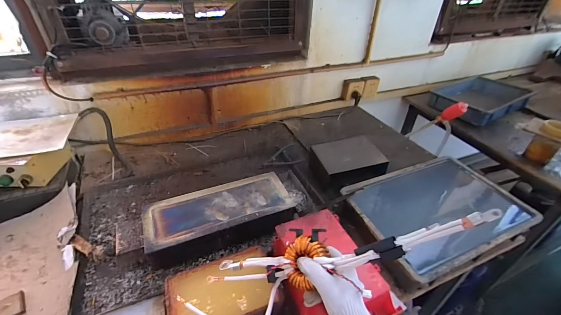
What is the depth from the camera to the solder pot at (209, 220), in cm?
69.1
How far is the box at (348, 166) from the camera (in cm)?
90.2
